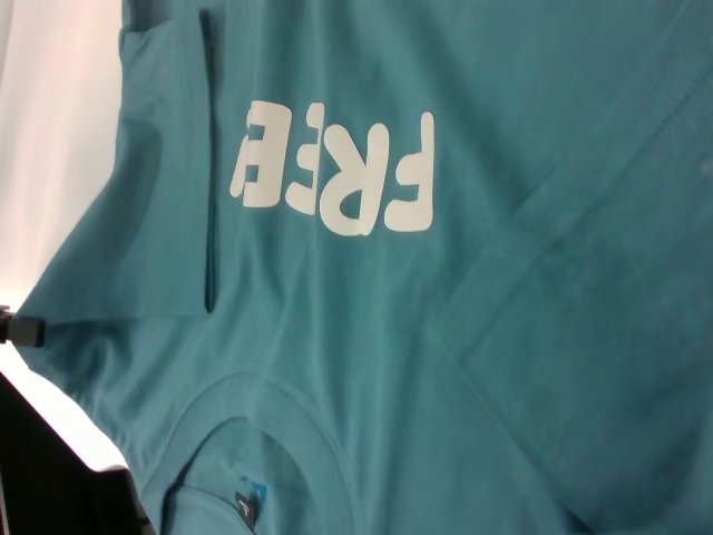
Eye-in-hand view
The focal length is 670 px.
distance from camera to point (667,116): 0.207 m
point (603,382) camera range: 0.212 m
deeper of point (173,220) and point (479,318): Point (173,220)
